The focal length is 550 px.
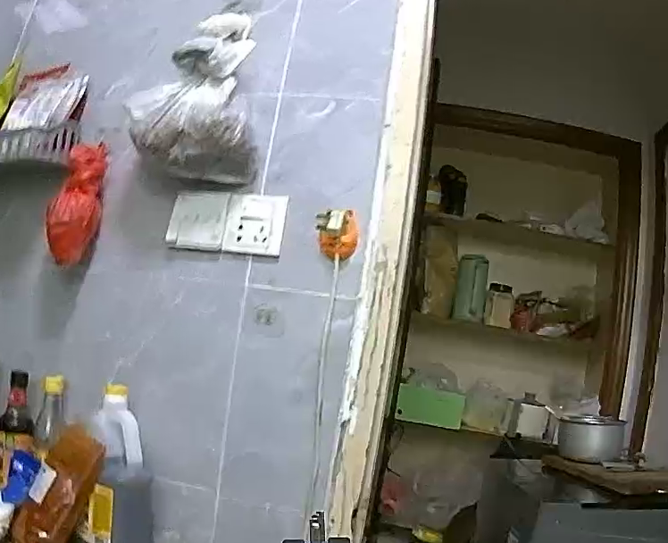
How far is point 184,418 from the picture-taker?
2.447ft

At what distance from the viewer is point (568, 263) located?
6.680ft

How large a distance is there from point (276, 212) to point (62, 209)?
317 millimetres

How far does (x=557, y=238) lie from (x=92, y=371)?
1.759m

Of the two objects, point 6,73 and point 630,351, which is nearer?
point 6,73

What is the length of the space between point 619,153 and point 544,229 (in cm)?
46.2

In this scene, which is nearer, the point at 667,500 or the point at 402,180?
the point at 402,180

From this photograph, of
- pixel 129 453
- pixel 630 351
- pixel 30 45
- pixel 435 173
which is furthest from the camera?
pixel 435 173

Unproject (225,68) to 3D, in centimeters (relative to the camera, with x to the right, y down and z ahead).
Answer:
(-14.7, -29.9, 74.4)

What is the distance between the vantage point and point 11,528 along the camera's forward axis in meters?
0.616

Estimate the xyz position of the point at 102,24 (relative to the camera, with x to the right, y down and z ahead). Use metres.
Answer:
(-0.411, -0.491, 0.898)

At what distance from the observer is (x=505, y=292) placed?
2020 millimetres

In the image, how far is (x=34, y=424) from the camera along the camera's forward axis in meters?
0.763

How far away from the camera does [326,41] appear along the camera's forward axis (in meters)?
0.813

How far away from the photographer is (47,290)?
2.686 feet

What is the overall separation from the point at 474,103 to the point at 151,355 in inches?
66.18

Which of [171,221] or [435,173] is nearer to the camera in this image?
[171,221]

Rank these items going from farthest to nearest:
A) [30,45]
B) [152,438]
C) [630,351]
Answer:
[630,351], [30,45], [152,438]

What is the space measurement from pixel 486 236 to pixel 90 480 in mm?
1772

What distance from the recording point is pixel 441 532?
1.654 meters

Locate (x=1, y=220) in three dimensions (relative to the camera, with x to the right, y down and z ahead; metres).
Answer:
(-0.586, -0.126, 0.861)

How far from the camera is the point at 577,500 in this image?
988mm

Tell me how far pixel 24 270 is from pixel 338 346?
0.549m
